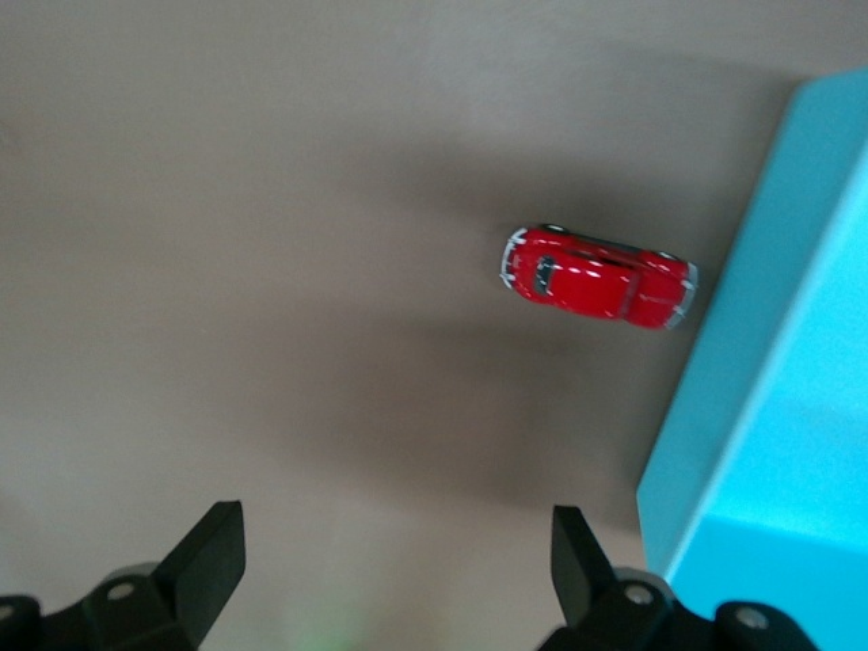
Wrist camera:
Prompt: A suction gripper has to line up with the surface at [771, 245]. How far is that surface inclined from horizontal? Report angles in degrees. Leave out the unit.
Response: 85

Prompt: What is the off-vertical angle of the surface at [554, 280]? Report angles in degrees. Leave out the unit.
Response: 76

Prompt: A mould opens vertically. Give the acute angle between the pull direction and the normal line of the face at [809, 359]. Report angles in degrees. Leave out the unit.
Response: 1

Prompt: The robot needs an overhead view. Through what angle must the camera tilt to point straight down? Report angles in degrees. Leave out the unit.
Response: 26

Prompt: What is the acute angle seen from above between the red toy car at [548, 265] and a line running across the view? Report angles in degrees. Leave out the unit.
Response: 10

